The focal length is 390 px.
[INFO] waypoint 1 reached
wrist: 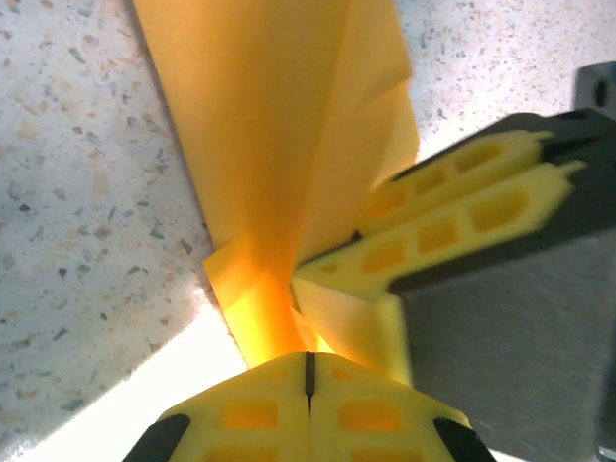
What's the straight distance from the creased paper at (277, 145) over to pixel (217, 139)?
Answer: Roughly 2.0 cm
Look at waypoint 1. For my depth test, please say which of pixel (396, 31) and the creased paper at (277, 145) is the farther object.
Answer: Pixel (396, 31)
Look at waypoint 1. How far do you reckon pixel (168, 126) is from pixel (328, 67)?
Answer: Roughly 5.9 cm
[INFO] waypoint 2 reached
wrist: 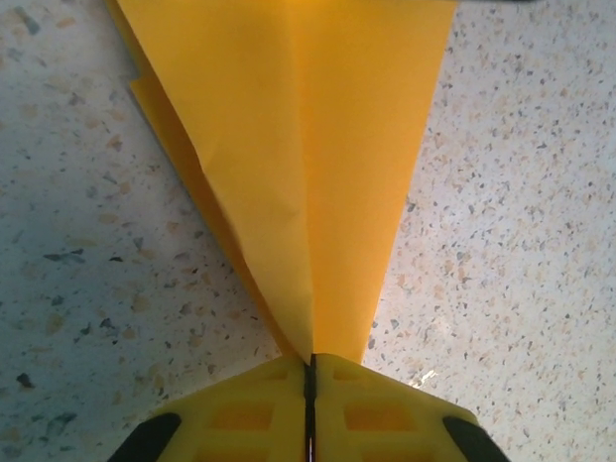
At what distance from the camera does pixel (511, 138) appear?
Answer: Roughly 13.4 cm
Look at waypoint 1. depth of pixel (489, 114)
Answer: Roughly 20.8 cm
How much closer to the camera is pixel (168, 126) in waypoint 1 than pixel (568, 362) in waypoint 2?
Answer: 7.4 cm
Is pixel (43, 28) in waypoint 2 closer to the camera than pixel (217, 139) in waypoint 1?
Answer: Yes
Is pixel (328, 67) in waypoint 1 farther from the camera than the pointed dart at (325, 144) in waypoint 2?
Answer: Yes
